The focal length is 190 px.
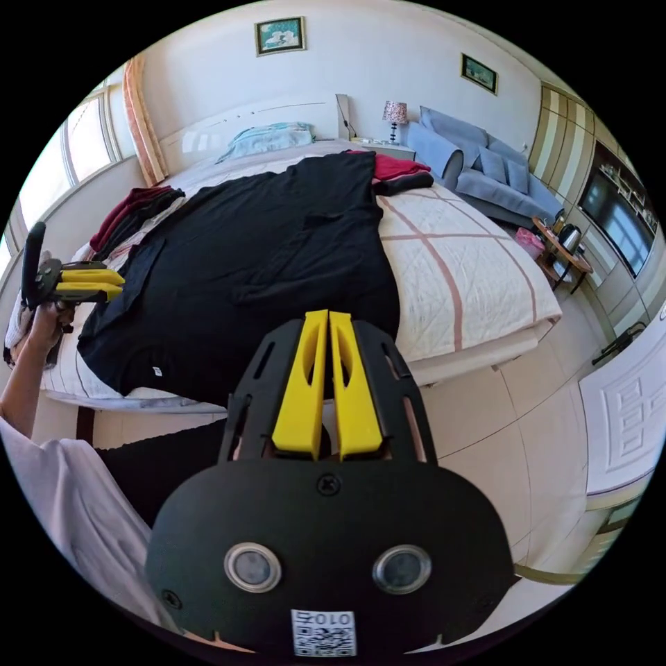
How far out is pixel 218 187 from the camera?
43.3cm

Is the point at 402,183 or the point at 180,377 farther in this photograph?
the point at 402,183

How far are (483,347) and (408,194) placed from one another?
336 millimetres

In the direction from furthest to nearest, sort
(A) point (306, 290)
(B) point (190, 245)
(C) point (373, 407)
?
1. (B) point (190, 245)
2. (A) point (306, 290)
3. (C) point (373, 407)

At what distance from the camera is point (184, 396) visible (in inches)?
7.82

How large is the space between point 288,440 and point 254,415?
1.6cm

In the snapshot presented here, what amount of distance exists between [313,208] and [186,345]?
28.8 centimetres

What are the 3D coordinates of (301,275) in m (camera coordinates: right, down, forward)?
(-0.034, -0.068, 0.197)

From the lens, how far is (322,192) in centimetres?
32.9

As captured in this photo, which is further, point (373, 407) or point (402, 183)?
point (402, 183)

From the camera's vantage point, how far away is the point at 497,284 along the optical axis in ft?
0.640

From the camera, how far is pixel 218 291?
199 mm

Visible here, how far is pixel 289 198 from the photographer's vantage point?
1.084 feet

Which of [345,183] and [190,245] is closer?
[190,245]

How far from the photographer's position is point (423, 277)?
0.651 ft

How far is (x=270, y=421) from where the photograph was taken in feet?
0.208

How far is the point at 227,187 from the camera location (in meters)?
0.431

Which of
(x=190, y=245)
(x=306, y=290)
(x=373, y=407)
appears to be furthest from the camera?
(x=190, y=245)

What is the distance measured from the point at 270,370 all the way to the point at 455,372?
293 millimetres

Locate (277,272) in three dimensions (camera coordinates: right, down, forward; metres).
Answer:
(-0.061, -0.074, 0.202)

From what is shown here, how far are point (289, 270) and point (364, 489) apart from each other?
206 mm

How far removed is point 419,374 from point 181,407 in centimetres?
35.4

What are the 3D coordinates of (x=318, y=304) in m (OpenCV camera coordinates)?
(-0.014, -0.033, 0.182)
